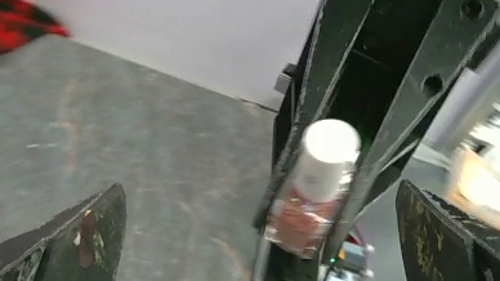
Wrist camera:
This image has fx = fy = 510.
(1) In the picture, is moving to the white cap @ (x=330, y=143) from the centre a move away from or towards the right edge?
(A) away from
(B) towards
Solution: (B)
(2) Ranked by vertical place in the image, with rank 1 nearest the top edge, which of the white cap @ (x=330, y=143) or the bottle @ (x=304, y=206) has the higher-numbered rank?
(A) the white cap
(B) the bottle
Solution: (B)
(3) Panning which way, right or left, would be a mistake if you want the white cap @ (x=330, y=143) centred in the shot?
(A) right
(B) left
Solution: (B)
